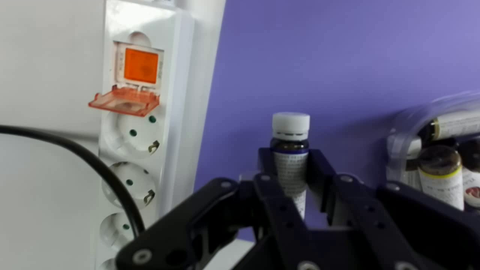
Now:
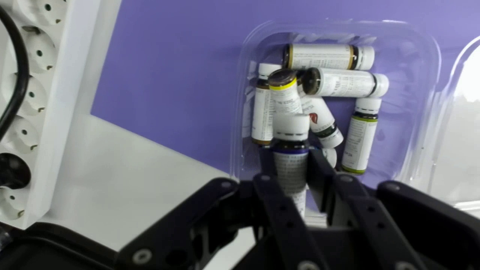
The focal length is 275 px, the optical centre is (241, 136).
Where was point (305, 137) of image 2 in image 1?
moved
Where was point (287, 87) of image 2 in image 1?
[452, 175]
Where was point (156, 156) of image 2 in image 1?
hidden
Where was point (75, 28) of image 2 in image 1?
[169, 150]
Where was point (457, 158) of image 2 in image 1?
out of view
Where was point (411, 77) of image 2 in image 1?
out of view
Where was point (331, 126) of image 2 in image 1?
out of view
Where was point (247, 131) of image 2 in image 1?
hidden
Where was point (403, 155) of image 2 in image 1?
out of view
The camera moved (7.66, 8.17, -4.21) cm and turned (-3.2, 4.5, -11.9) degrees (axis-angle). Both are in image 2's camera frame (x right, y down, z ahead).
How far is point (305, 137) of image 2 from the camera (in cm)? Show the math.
Match in image 1: it moved, so can't triangulate
Depth: about 16.3 cm
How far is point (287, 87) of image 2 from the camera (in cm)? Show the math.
Match in image 1: (452, 175)
Lens distortion: small
Without the rotation = (452, 175) rotated by (3.2, -4.5, 11.9) degrees = (408, 196)
Disparity in x = 408 - 287 = 121 px
Pixels from centre = 408 - 241 = 167 px
Depth = (focal length * move right - pixels from centre * move ahead) / disparity = (275 * 7.66 - 167 * (-4.21)) / 121 = (2106.5 - (-703.07)) / 121 = 2809.57 / 121 = 23.2 cm
